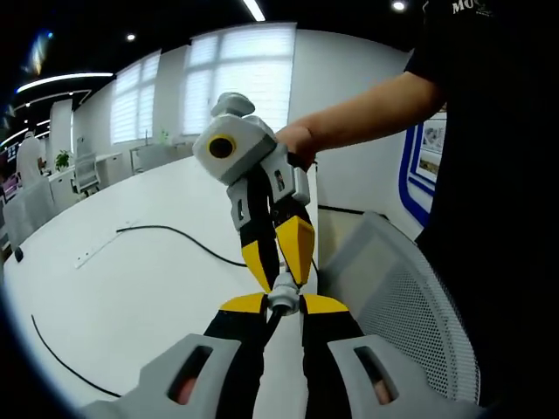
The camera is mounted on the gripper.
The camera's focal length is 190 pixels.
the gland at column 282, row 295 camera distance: 11.4 cm
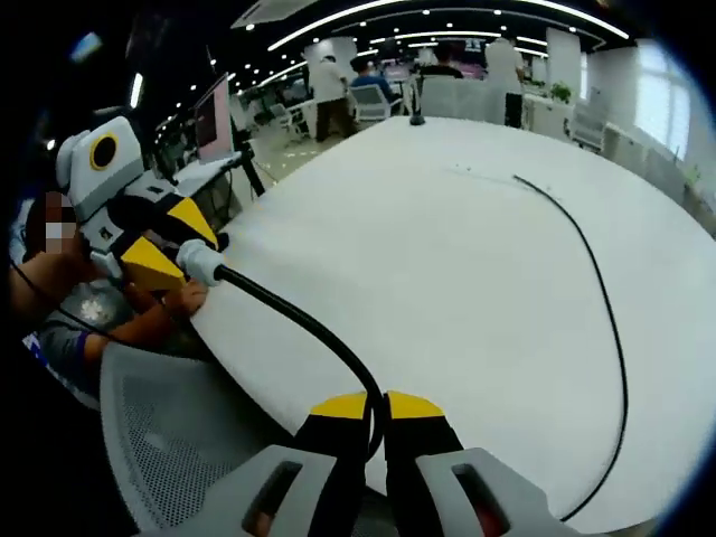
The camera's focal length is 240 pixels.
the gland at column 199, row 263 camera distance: 9.9 cm
